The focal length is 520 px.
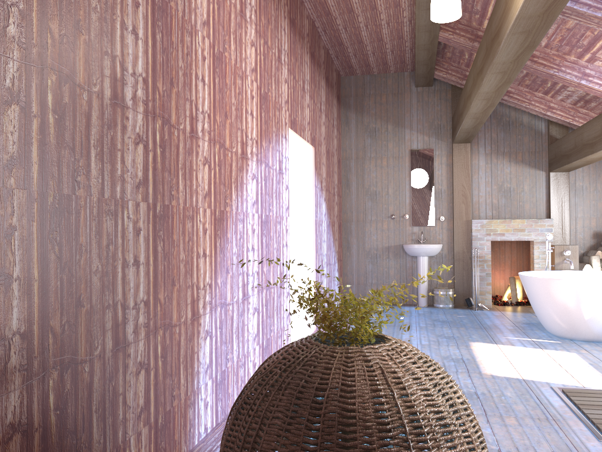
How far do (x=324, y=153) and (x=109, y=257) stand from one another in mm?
5004

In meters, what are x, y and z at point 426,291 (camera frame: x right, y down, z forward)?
(1.89, 0.99, 7.84)

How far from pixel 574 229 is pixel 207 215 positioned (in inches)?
255

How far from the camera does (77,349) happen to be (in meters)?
1.86

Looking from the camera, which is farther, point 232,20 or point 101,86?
point 232,20

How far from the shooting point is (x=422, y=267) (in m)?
7.83

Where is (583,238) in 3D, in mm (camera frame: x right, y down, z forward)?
(4130, 176, 7623)

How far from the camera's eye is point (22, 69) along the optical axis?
162 cm

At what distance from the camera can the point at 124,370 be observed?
7.09 feet

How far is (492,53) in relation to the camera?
408 centimetres

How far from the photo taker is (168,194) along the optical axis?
8.40ft

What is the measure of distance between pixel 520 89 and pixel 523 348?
12.6 feet

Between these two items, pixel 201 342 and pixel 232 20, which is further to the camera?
pixel 232 20

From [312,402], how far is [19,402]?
2.93 feet

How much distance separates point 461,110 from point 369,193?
2.20 m

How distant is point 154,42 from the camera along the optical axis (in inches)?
96.0

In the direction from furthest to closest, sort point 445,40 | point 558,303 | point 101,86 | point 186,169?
point 445,40 > point 558,303 > point 186,169 > point 101,86

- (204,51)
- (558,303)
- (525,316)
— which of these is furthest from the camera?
(525,316)

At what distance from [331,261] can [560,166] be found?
11.1 feet

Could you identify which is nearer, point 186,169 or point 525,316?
point 186,169

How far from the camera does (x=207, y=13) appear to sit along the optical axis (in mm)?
3068

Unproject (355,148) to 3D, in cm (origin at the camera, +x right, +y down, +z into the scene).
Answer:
(88, -124, 832)

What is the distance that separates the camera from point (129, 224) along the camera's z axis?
221 centimetres
